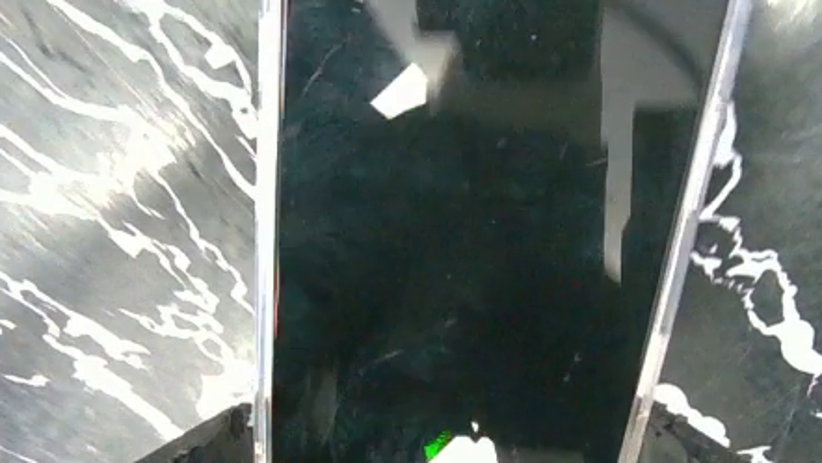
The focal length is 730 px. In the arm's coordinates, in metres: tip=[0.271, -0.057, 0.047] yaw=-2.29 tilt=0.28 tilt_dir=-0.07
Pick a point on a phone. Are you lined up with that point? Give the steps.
Phone: pixel (499, 54)
Where the gripper would land: (460, 367)
Gap right in the picture ≈ 0.004 m
Gap up in the picture ≈ 0.065 m
Picture right, in the arm's axes = (cos(yaw), sin(yaw)) = (cos(-2.29), sin(-2.29)) = (-0.659, -0.752)
Picture up, in the arm's axes = (-sin(yaw), cos(yaw)) = (0.752, -0.659)
Move = gap right × picture right + gap up × picture up = 0.004 × (-0.659, -0.752) + 0.065 × (0.752, -0.659) = (0.046, -0.046) m
Goal = tip + move = (0.271, -0.057) + (0.046, -0.046) = (0.317, -0.103) m
Length of the move = √(0.046² + (-0.046)²) = 0.065 m
Lined up (within 0.02 m)? 0.065 ≥ 0.02, so no
